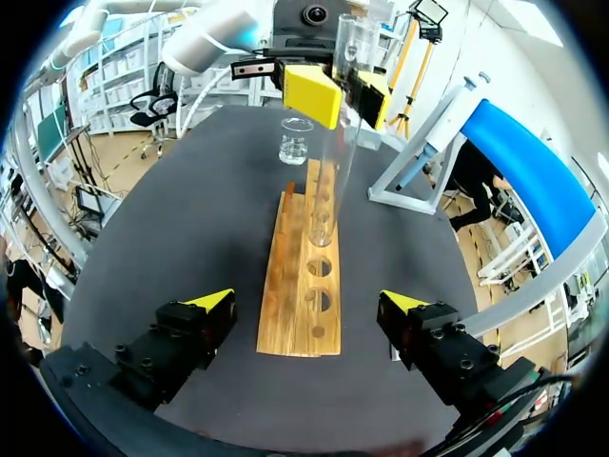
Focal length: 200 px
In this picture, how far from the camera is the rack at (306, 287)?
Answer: Depth: 0.154 m.
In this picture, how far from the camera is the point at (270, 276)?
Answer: Depth: 0.230 m.
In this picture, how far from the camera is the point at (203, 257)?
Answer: Depth: 0.240 m.
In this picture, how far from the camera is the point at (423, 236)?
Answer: Depth: 0.338 m.
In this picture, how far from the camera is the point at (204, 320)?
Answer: Depth: 0.067 m.
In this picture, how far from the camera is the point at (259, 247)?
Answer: Depth: 0.268 m.
